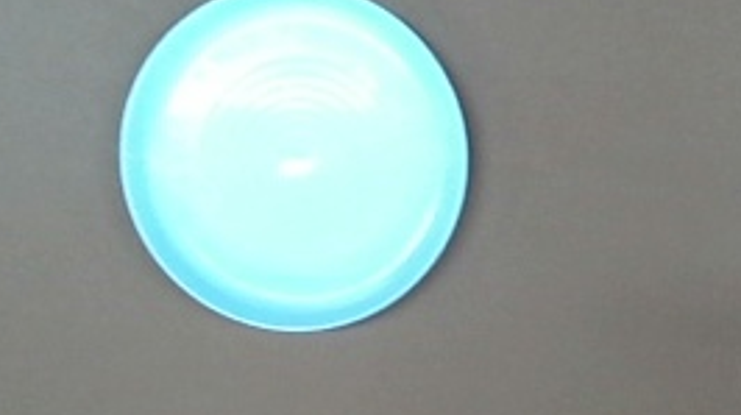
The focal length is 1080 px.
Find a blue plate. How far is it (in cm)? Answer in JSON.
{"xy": [296, 126], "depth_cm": 58.3}
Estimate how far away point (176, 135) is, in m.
0.581
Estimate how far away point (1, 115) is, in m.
0.585
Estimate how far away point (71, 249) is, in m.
0.597
